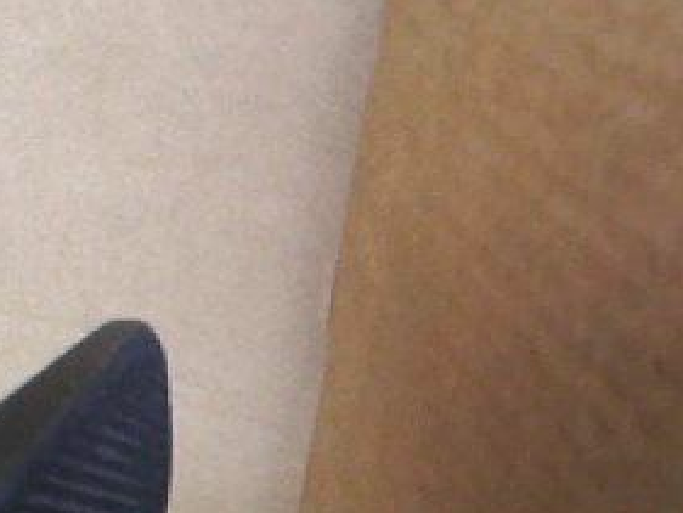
Need depth of the surface at (25, 241) from the camera. Answer: 8.1 inches
Depth to the surface at (271, 285), please. Answer: 7.8 inches
Tell me the distance between the camera and the surface at (173, 361). Answer: 8.1 inches
Please compute the straight-line distance between the surface at (37, 263) and the surface at (387, 57). Answer: 2.8 inches
